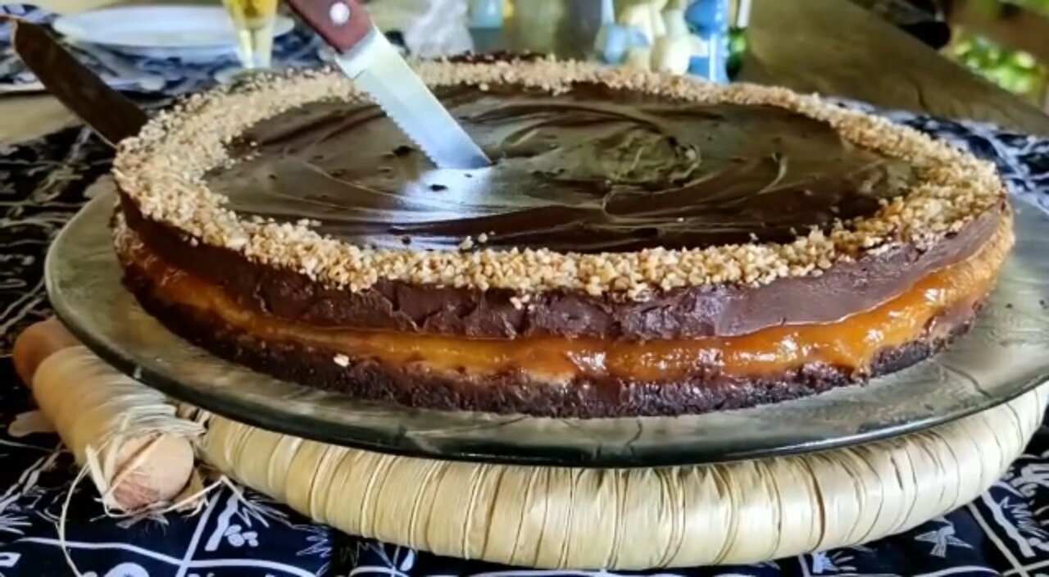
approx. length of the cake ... 10.5 inches
